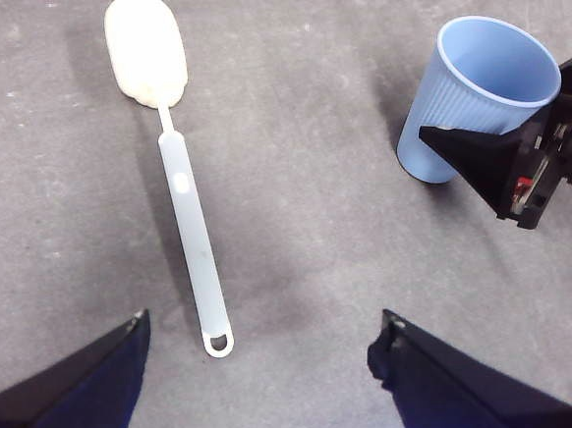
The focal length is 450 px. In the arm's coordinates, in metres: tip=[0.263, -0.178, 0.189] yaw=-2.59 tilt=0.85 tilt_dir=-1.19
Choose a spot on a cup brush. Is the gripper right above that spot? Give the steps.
Cup brush: at (184, 187)
Going straight down, the gripper lands at: (214, 412)
Gap right in the image: about -0.030 m
Gap up in the image: about 0.148 m
Image right, in the arm's axes = (cos(yaw), sin(yaw)) = (cos(-2.59), sin(-2.59)) = (-0.852, -0.524)
Image up, in the arm's axes = (-sin(yaw), cos(yaw)) = (0.524, -0.852)
Move = gap right * image right + gap up * image up = -0.030 * (-0.852, -0.524) + 0.148 * (0.524, -0.852) = (0.103, -0.110) m
New position = tip + move = (0.263, -0.178) + (0.103, -0.110) = (0.366, -0.288) m
Length of the move = sqrt(0.103^2 + (-0.110)^2) = 0.151 m
Lined up (within 0.02 m)? 0.151 >= 0.02, so no
